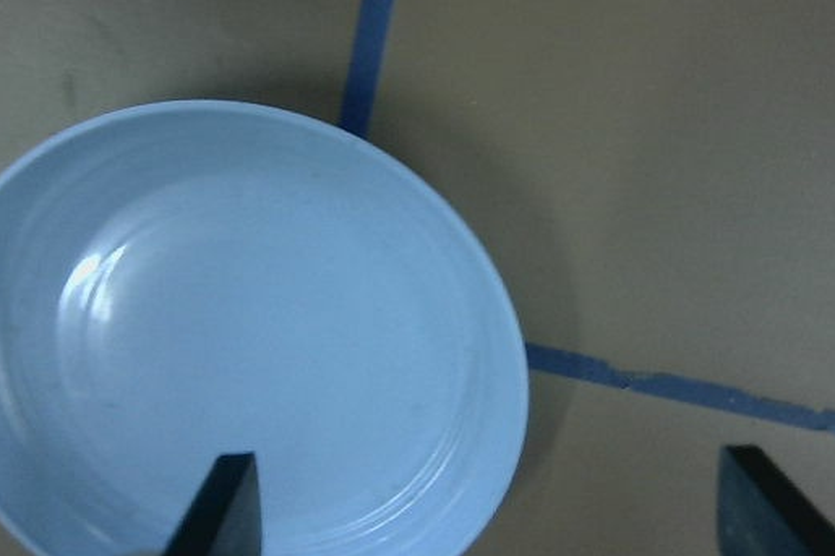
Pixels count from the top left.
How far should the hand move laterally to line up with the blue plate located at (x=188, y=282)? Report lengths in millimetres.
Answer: left: 95
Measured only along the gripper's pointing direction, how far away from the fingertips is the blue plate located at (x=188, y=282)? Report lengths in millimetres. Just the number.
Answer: 103
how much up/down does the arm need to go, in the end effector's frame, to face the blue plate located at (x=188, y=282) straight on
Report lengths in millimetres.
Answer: up: 16
